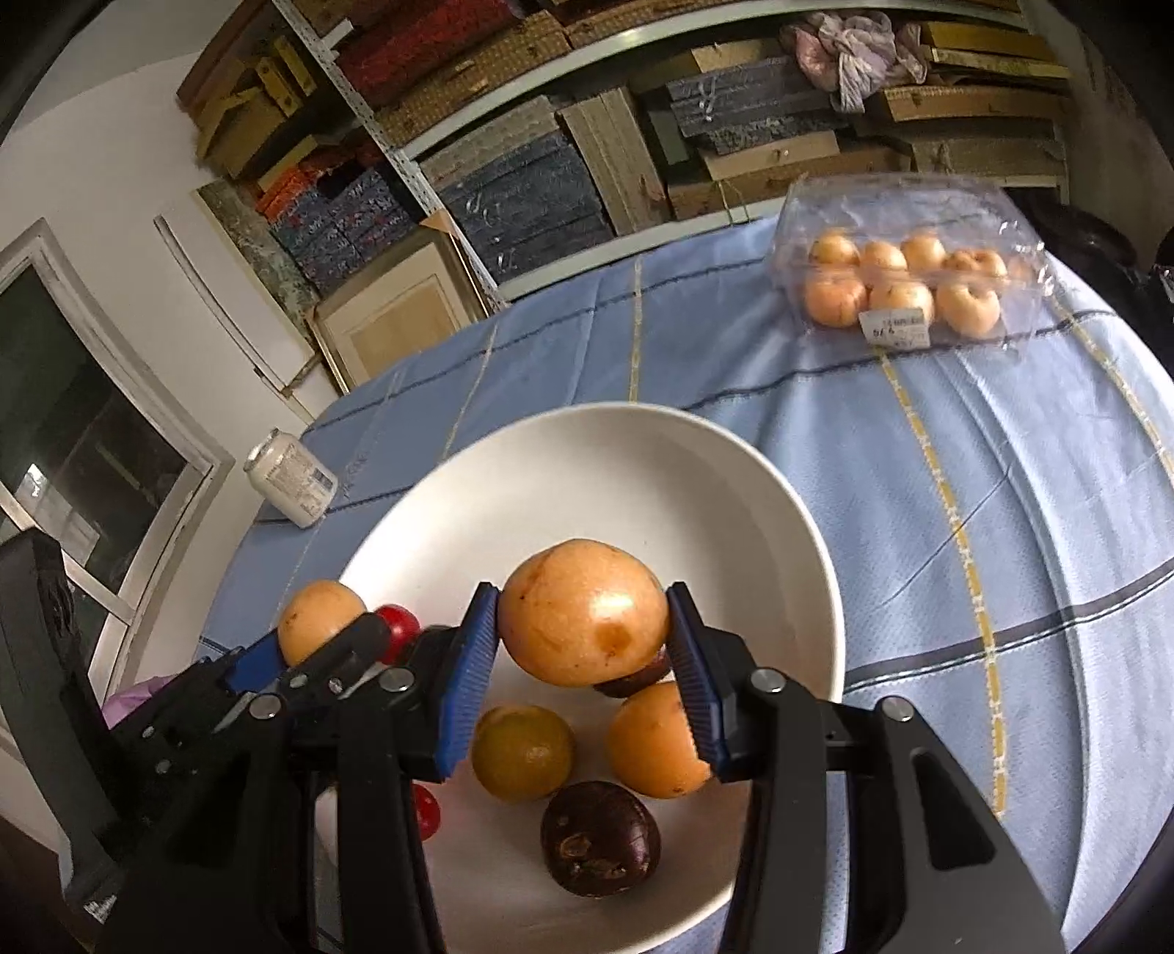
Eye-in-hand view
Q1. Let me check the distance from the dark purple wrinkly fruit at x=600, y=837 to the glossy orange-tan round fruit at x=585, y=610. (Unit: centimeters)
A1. 7.4 centimeters

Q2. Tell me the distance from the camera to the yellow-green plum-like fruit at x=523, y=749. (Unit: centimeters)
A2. 12.3 centimeters

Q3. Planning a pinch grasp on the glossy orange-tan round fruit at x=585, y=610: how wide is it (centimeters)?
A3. 4.4 centimeters

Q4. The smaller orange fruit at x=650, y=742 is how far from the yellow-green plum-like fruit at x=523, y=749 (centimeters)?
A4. 4.0 centimeters

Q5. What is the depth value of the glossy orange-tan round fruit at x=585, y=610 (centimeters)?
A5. 10.3 centimeters

